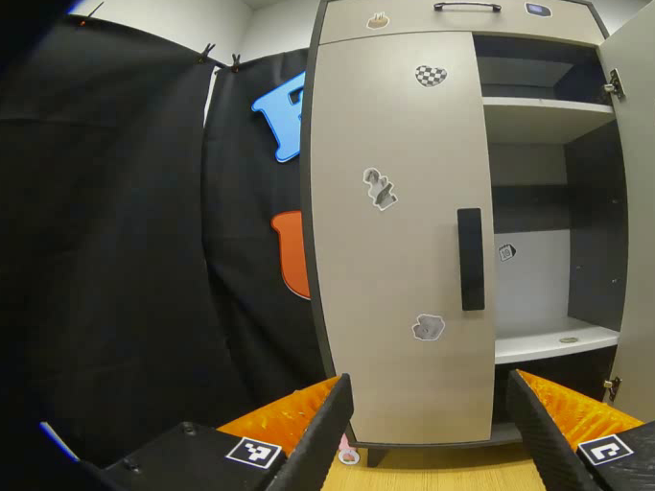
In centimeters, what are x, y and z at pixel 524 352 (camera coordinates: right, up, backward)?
(30.4, -20.5, -39.4)

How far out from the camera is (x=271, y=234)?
999 mm

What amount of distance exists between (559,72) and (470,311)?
0.591m

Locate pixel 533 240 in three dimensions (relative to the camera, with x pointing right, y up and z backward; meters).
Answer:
(0.469, 0.015, -0.590)

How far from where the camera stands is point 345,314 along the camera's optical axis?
1.415 ft

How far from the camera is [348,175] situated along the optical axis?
40.5cm

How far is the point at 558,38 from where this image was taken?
0.924ft

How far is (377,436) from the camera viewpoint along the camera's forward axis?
45.9 centimetres

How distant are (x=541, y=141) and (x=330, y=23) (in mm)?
522

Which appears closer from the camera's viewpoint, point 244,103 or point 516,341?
point 516,341

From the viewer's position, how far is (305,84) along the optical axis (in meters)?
0.420

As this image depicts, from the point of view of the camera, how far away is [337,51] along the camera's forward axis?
1.322 ft

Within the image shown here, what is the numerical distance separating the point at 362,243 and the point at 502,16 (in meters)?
0.481

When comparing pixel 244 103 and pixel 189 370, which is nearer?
pixel 189 370

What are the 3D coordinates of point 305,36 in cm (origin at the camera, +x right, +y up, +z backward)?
(-18.4, 92.9, -98.0)

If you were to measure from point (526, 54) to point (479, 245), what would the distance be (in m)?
0.420

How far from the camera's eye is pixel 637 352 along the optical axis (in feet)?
0.827

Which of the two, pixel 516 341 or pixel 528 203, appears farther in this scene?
pixel 528 203

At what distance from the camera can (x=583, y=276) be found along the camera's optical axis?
19.00 inches

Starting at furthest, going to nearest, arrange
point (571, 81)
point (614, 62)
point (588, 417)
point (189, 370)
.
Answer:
point (189, 370) > point (571, 81) > point (614, 62) > point (588, 417)

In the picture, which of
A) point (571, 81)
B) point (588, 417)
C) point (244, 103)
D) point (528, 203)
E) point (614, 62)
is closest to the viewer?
point (588, 417)

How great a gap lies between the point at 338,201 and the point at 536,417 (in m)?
0.368

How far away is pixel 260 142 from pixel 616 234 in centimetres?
104.2
